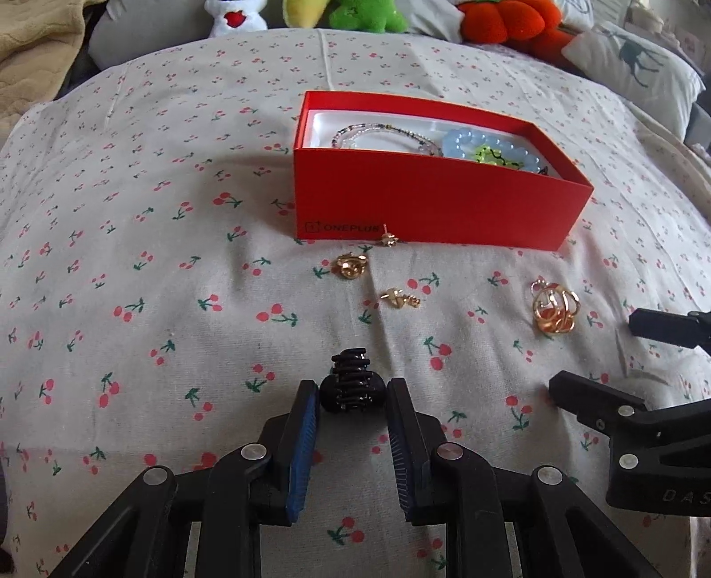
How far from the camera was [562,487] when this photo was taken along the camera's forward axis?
0.06 m

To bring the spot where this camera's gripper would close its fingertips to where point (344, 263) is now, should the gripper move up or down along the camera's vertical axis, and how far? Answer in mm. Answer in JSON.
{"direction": "up", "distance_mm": 53}

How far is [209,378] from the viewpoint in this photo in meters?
0.13

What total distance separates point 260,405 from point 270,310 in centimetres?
4.6

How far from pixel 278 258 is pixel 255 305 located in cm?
3.1

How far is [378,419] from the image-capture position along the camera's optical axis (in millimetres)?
123

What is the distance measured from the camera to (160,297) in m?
0.15

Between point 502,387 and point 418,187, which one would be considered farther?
point 418,187

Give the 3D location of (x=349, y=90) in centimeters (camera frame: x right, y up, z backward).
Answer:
(-0.8, 24.0, -31.9)

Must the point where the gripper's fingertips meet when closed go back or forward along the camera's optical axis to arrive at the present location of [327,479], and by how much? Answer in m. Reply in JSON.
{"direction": "back", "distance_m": 0.025}

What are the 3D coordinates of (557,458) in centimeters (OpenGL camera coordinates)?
(8.8, -6.9, -10.9)

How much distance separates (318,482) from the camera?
0.10 meters

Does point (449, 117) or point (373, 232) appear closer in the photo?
point (373, 232)

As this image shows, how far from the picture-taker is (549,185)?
15.5cm

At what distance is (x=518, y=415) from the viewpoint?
125mm

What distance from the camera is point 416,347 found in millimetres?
146

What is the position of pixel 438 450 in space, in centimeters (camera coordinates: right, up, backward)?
(2.2, -4.0, -7.7)

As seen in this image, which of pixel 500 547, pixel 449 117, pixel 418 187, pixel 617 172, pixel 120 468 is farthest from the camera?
pixel 617 172

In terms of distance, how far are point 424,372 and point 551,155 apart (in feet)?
0.61

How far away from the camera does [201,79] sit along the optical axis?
318mm

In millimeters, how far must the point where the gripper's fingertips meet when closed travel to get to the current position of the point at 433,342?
43

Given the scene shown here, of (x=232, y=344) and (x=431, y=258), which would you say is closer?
(x=232, y=344)

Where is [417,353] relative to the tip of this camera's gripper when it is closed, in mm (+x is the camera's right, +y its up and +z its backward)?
(28, 10, -13)

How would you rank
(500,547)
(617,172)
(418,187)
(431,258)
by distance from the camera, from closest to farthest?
(500,547)
(418,187)
(431,258)
(617,172)

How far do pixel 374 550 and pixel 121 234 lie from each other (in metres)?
0.22

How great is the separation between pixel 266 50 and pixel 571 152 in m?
0.42

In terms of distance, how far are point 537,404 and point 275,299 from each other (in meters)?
0.13
